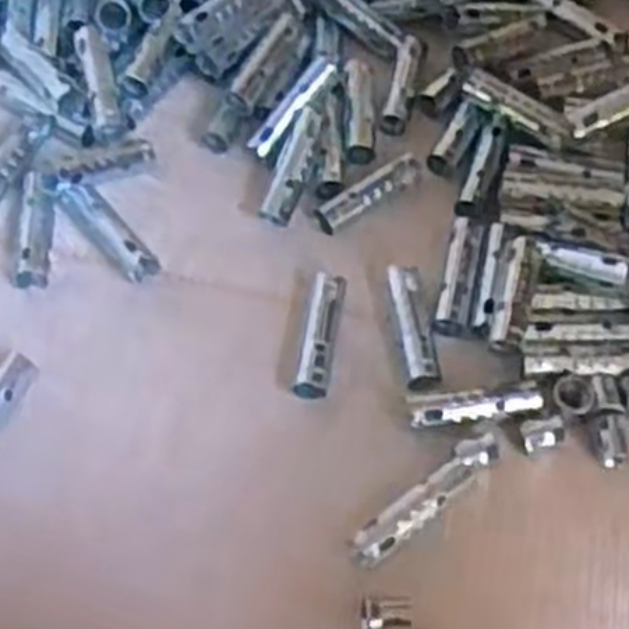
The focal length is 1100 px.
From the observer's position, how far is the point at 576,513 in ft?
0.99

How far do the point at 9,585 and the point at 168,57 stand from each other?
0.591 ft

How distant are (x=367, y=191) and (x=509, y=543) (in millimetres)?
119

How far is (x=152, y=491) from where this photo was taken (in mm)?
307

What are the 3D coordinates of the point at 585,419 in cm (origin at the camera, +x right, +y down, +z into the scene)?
(7.7, 3.0, 31.0)

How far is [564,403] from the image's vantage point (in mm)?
311

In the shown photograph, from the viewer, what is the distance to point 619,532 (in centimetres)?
29.9

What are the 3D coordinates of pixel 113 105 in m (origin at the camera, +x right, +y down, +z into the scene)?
(-0.065, -0.068, 0.360)

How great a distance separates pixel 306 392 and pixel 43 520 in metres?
0.08

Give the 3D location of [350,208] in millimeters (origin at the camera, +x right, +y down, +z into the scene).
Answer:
(12, -33, 348)

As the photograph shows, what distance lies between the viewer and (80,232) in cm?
34.7

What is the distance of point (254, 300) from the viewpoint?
1.117 feet

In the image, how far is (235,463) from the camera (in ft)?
1.02

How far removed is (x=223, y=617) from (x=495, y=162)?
0.17m

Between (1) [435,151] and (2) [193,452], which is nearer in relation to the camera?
(2) [193,452]

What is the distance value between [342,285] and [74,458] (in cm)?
9.2

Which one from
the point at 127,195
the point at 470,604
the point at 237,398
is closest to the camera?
the point at 470,604

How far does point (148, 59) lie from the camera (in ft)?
1.20

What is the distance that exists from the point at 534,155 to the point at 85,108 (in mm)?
147

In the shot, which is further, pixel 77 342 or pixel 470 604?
pixel 77 342

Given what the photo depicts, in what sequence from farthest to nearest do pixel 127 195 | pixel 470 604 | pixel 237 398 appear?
pixel 127 195 → pixel 237 398 → pixel 470 604

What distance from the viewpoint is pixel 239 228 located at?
35.3 centimetres
